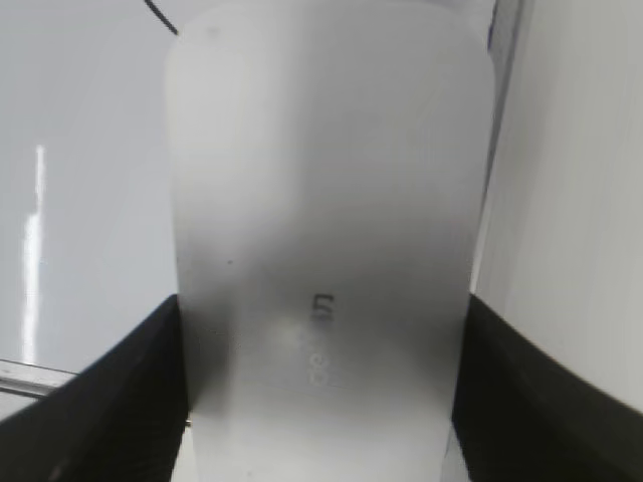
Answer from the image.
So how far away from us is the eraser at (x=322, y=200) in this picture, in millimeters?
The camera is 97 millimeters from the eraser at (x=322, y=200).
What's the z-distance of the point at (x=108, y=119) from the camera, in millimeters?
It's roughly 261 millimeters from the lens.
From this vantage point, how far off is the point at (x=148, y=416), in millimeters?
85 millimeters.
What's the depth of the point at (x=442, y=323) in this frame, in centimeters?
Maybe 10.4 centimeters.
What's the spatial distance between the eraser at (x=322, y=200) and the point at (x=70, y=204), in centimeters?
Close to 22.1 centimeters.
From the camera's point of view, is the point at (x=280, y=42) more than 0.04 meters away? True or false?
True
